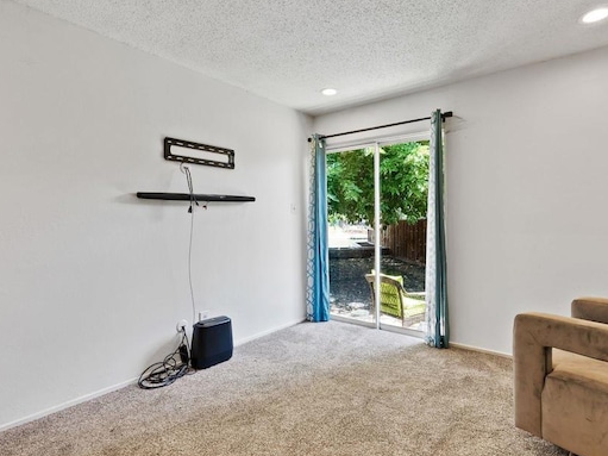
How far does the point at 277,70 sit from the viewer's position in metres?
2.96

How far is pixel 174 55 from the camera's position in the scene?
2.69 meters

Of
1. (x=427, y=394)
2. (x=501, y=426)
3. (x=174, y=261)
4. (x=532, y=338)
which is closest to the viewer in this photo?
(x=532, y=338)

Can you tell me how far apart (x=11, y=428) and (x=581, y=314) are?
3424mm

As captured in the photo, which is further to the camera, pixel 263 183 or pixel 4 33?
pixel 263 183

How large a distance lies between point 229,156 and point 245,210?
55 centimetres

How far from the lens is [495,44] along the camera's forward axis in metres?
2.50

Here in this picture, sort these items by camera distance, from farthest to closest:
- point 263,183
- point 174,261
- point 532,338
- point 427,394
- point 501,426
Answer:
point 263,183 > point 174,261 > point 427,394 > point 501,426 > point 532,338

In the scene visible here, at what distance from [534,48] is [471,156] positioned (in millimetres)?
934

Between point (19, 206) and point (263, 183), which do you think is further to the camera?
point (263, 183)

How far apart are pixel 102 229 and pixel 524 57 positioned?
11.3ft

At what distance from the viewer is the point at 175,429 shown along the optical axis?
2012 mm

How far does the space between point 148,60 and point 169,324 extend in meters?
2.08

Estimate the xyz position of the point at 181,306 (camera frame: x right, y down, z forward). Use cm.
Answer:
(-102, 65, 291)

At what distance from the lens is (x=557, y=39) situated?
7.97 ft

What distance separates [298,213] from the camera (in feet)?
13.6

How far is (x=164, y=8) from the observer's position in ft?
6.83

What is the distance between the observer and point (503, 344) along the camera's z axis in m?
3.03

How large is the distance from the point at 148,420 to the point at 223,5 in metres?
2.51

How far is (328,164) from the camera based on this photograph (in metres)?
4.30

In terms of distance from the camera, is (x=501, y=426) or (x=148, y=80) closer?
(x=501, y=426)

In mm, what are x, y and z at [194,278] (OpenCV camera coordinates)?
(-937, 424, 2994)

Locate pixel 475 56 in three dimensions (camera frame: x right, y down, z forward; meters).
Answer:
(1.35, -1.35, 2.69)
